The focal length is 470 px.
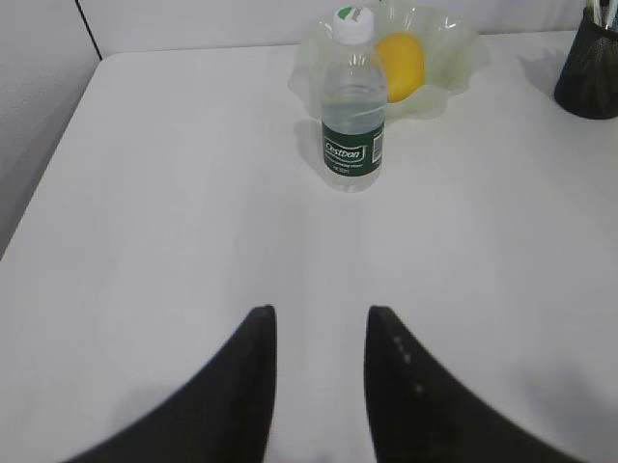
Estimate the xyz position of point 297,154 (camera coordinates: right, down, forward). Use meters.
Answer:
(-0.012, -0.065, 0.516)

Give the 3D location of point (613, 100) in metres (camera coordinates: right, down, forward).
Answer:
(0.324, -0.121, 0.510)

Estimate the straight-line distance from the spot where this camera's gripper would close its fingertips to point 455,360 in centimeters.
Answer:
27.2

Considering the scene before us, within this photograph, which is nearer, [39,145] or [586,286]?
[586,286]

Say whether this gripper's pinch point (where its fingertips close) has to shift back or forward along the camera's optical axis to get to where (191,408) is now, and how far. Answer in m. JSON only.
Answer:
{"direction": "back", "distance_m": 0.047}

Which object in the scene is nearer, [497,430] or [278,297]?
[497,430]

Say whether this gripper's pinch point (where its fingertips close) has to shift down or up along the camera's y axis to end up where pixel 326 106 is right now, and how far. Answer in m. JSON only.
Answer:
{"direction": "up", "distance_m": 0.126}

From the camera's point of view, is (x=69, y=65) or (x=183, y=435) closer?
(x=183, y=435)

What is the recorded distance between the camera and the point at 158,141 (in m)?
0.54

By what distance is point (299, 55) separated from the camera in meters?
0.57

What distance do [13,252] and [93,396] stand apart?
0.18 meters

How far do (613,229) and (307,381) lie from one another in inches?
12.08

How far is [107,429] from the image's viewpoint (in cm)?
33.6

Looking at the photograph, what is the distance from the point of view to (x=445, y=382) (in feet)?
0.27

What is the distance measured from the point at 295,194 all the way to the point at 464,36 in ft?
0.94

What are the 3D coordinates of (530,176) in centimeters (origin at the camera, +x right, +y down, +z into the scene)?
(22.2, -3.8, 47.9)

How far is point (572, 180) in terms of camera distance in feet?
1.55

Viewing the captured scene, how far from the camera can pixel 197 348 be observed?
373mm

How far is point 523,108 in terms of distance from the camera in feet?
1.80

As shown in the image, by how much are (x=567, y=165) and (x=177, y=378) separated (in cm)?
42.0

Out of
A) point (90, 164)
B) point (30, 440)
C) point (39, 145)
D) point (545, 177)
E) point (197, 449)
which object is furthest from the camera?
point (39, 145)

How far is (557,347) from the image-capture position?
0.36 m

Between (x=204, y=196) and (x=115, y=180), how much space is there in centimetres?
10.1

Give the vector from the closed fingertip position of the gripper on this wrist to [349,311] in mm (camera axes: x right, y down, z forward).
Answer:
(30, 48, 268)

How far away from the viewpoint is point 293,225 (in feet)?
1.48

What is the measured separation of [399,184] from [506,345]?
184 millimetres

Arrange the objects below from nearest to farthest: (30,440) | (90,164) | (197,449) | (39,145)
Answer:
(197,449), (30,440), (90,164), (39,145)
